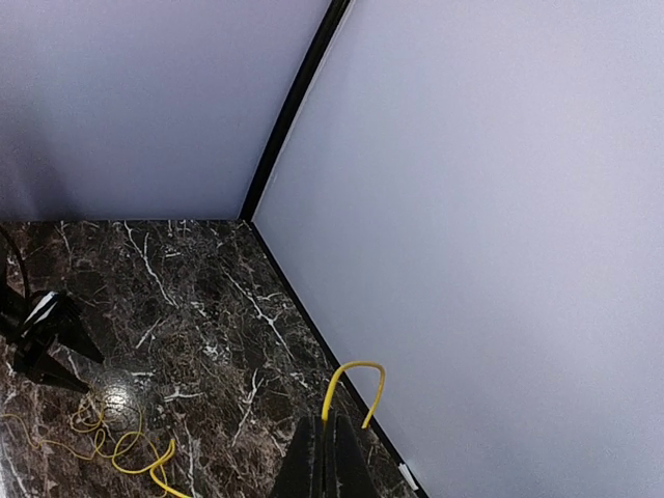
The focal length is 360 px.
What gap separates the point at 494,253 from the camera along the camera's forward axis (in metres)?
0.50

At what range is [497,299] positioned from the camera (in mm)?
497

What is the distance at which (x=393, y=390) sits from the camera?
0.65 m

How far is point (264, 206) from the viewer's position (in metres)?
0.99

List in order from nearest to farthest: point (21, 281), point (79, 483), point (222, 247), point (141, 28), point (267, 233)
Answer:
1. point (79, 483)
2. point (21, 281)
3. point (141, 28)
4. point (222, 247)
5. point (267, 233)

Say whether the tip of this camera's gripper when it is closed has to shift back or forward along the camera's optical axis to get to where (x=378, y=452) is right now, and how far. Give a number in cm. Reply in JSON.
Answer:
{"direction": "back", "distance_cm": 2.3}

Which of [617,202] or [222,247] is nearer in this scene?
[617,202]

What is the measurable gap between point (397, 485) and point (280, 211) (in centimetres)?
89.3

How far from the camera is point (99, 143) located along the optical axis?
669 mm

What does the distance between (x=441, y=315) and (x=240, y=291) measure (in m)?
0.44

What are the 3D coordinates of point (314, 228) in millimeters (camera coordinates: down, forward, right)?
(-49, 824, -17)

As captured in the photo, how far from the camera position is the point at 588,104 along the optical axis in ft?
1.21

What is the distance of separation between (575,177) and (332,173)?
0.50 m

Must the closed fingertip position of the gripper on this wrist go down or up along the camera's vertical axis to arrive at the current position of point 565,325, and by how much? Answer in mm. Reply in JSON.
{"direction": "down", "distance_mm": 54}

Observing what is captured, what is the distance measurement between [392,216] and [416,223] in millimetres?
55

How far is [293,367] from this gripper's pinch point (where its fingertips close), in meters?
0.63

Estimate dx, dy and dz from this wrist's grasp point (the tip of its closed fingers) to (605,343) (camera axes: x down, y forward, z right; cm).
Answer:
(7.6, 27.2, 38.4)

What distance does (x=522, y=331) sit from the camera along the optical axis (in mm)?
464

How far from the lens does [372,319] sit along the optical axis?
0.69 metres

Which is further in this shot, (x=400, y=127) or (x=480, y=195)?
(x=400, y=127)

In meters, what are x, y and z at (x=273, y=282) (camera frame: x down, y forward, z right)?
(0.080, 0.862, -0.119)

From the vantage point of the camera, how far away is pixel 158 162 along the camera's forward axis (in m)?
0.79

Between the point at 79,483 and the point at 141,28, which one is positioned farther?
the point at 141,28

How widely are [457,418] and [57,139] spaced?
974 mm

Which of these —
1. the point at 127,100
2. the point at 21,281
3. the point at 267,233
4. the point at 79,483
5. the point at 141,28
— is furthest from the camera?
the point at 267,233

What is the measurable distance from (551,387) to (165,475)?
584 millimetres

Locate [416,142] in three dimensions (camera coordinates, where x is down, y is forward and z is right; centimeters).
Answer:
(-19.2, 60.4, 16.9)
